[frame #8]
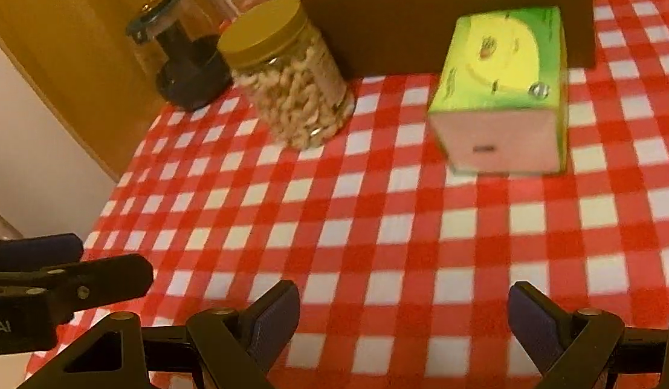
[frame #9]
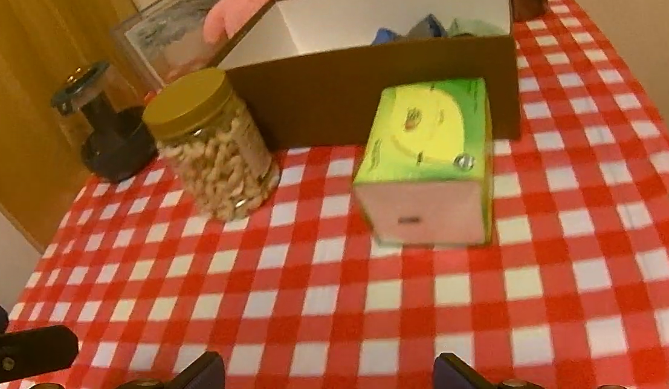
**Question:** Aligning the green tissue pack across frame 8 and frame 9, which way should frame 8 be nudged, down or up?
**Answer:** down

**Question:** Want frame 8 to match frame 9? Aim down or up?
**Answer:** up

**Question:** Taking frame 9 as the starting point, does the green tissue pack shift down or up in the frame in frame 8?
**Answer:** up

